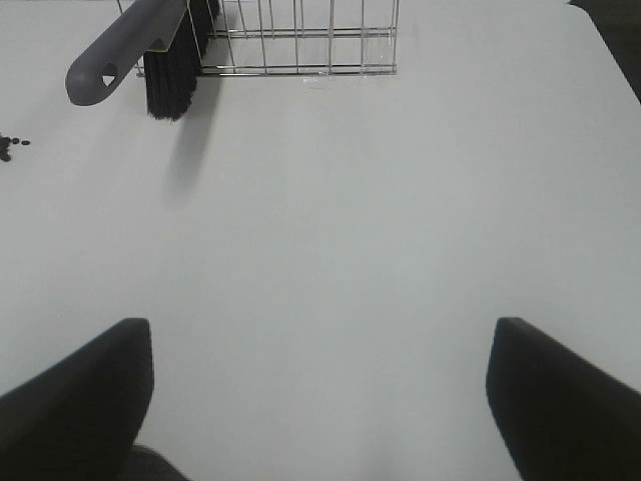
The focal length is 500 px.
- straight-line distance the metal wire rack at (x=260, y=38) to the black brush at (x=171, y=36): 16.3 cm.
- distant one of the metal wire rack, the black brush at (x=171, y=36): The metal wire rack.
